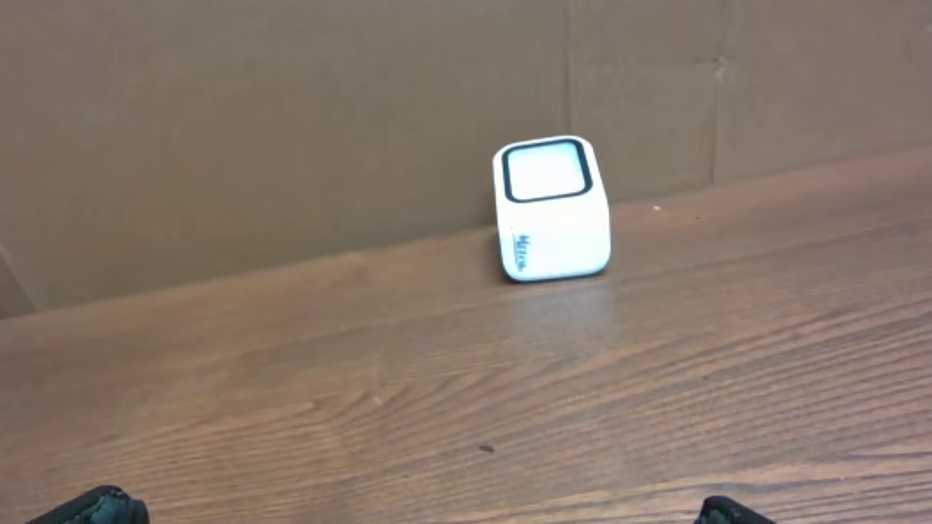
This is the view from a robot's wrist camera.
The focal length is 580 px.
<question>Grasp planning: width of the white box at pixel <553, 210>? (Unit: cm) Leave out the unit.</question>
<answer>9.0</answer>
